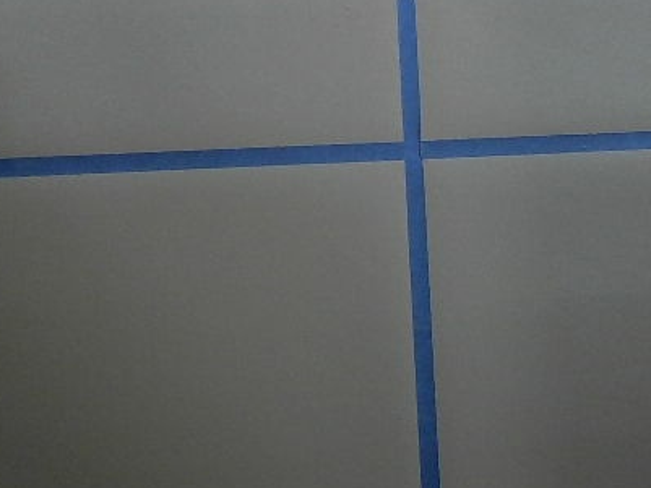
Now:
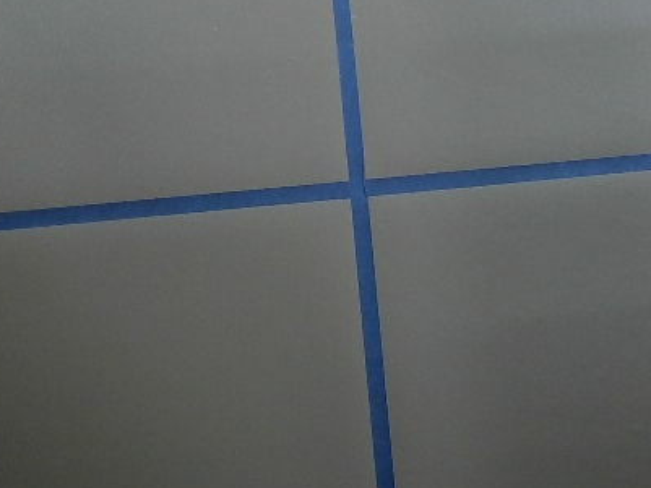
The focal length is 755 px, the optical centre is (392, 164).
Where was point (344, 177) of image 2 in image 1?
[399, 137]
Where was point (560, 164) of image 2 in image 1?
[629, 134]
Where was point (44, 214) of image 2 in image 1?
[77, 161]
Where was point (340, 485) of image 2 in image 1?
[381, 461]
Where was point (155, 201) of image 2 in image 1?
[195, 153]
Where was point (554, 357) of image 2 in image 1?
[612, 338]
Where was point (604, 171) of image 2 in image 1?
out of view
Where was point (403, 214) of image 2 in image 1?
[459, 180]
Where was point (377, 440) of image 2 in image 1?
[422, 416]
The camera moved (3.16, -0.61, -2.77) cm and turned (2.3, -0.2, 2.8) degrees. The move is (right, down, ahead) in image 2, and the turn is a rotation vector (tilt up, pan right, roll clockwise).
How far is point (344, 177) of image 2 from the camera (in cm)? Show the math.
Same point in image 1: (399, 137)
Lens distortion: small
Without the rotation = (399, 137) rotated by (-2.3, 0.2, -2.8) degrees = (401, 167)
Shift in x = 401 - 344 = 57 px
Pixels from centre = 401 - 392 = 9 px
Depth = (focal length · move right - pixels from centre · move ahead) / shift = (755 · 3.16 - 9 · (-2.77)) / 57 = (2385.8 - (-24.93)) / 57 = 2410.73 / 57 = 42.3 cm
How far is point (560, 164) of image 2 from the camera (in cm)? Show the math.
Same point in image 1: (629, 134)
Lens distortion: small
Without the rotation = (629, 134) rotated by (-2.3, 0.2, -2.8) degrees = (631, 153)
Shift in x = 631 - 560 = 71 px
Pixels from centre = 631 - 392 = 239 px
Depth = (focal length · move right - pixels from centre · move ahead) / shift = (755 · 3.16 - 239 · (-2.77)) / 71 = (2385.8 - (-662.03)) / 71 = 3047.83 / 71 = 42.9 cm
